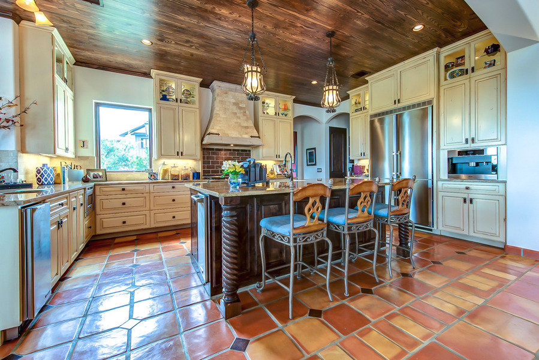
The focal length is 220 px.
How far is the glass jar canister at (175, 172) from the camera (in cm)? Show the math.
Opposite edges: (174, 163), (174, 180)
Real size ≈ 33.9 cm
Size in pixels = 180 - 163 = 17 px
Distance from the camera = focal length · real size / size in pixels = 220 · 33.9 / 17 = 438.7 cm
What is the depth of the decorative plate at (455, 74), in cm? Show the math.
Opposite edges: (446, 75), (465, 70)
Real size ≈ 30.6 cm
Size in pixels = √((465 - 446)² + (75 - 70)²) = 20 px
Distance from the camera = focal length · real size / size in pixels = 220 · 30.6 / 20 = 336.6 cm
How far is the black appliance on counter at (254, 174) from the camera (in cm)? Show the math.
Opposite edges: (250, 158), (250, 186)
Real size ≈ 29.0 cm
Size in pixels = 186 - 158 = 28 px
Distance from the camera = focal length · real size / size in pixels = 220 · 29.0 / 28 = 227.9 cm
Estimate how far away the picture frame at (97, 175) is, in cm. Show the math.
Opposite edges: (87, 174), (106, 174)
Real size ≈ 35.4 cm
Size in pixels = 106 - 87 = 19 px
Distance from the camera = focal length · real size / size in pixels = 220 · 35.4 / 19 = 409.9 cm
